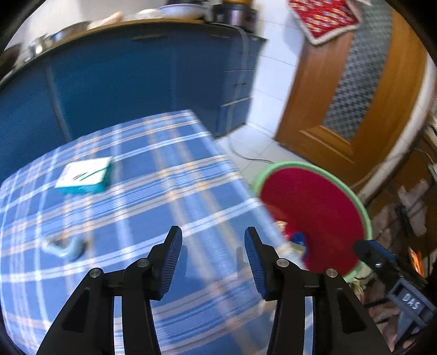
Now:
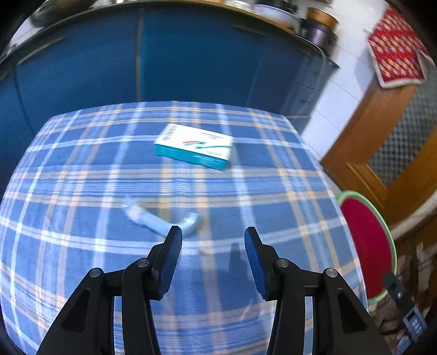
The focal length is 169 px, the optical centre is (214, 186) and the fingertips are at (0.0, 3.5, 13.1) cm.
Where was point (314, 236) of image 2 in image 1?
[203, 233]
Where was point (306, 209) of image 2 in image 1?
[192, 204]
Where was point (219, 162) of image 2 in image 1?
[97, 186]
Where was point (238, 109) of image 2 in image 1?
[134, 123]
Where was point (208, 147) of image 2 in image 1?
[88, 175]
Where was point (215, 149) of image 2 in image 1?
[93, 175]
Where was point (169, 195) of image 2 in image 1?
[68, 226]
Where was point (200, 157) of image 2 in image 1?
[83, 188]
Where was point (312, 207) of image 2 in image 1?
[201, 200]
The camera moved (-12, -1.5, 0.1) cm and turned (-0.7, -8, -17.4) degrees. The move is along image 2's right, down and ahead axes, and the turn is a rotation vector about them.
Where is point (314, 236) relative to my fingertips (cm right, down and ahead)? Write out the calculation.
Same point in image 1: (203, 233)
Lens distortion: too large to triangulate
Depth by eye ≈ 16.8 cm
Right of the camera ≈ 11.7 cm
Down from the camera ≈ 5.9 cm
Offset = (right, down, depth) - fingertips = (11.7, 5.9, 16.8) - (0.0, 3.5, 13.1) = (11.7, 2.4, 3.7) cm
Would the fingertips close on that exact spot? no
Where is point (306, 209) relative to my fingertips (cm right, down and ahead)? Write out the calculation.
Same point in image 1: (192, 204)
Lens distortion: too large to triangulate
Depth by eye ≈ 19.0 cm
Right of the camera ≈ 11.6 cm
Down from the camera ≈ 2.9 cm
Offset = (right, down, depth) - fingertips = (11.6, 2.9, 19.0) - (0.0, 3.5, 13.1) = (11.6, -0.6, 5.9) cm
Would the fingertips close on that exact spot? no
